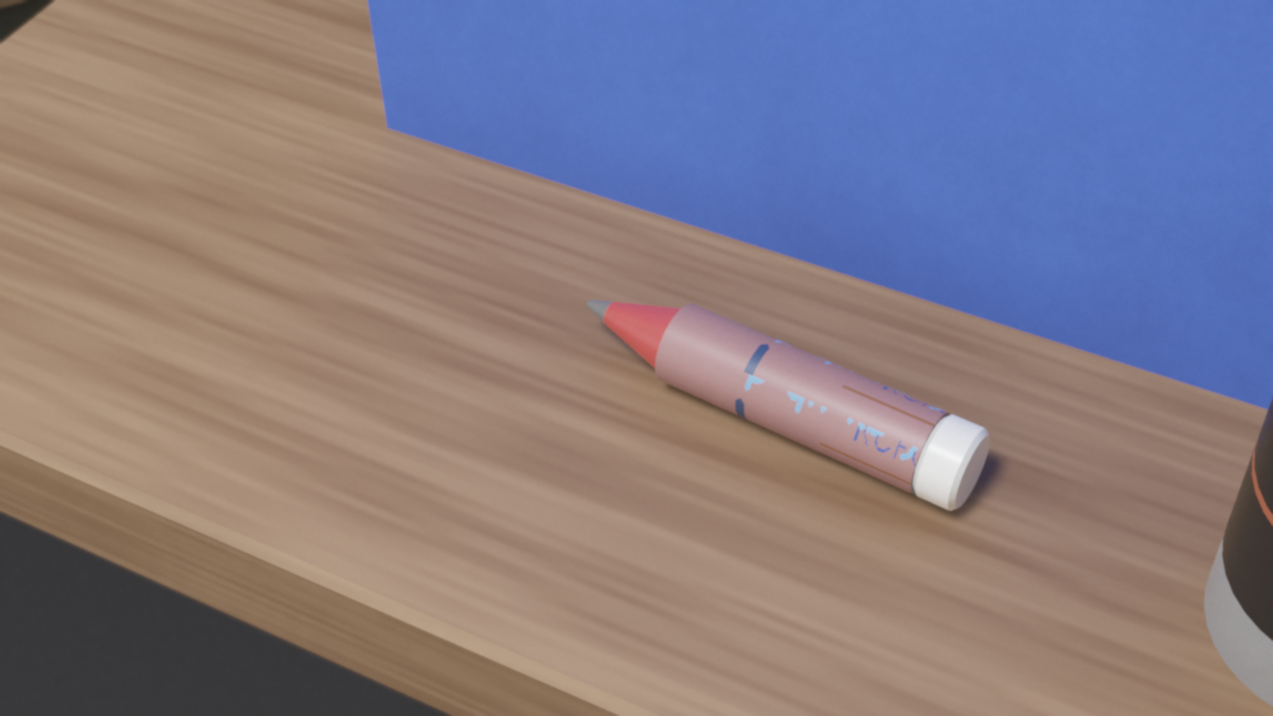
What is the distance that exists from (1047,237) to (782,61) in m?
0.06

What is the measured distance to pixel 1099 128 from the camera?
0.32m

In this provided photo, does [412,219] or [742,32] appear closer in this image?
[742,32]

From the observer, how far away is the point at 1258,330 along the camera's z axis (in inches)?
13.10

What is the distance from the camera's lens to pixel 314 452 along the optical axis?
1.122 ft

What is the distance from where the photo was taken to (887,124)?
0.34 meters

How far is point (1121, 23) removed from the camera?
0.992 ft

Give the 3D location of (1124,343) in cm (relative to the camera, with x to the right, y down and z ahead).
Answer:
(9.8, -0.3, 35.0)

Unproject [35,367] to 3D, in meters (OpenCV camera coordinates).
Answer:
(-0.123, 0.002, 0.359)

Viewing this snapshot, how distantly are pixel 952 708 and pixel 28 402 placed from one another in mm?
191

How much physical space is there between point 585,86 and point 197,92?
10.7cm

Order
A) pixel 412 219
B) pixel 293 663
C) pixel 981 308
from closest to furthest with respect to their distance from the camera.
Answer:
1. pixel 981 308
2. pixel 412 219
3. pixel 293 663

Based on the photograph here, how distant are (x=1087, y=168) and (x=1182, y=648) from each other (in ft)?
0.29

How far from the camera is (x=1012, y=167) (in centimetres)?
33.4

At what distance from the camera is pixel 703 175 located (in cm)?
37.4

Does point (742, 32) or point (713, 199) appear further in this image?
point (713, 199)

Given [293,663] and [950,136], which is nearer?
[950,136]

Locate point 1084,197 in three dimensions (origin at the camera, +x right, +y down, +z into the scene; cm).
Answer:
(8.5, -3.0, 33.1)

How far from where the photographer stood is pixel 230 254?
0.38 metres

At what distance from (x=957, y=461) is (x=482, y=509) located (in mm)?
89

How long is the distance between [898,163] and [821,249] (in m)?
0.03

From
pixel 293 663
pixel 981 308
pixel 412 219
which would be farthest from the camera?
pixel 293 663

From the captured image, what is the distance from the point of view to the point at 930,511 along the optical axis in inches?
12.94
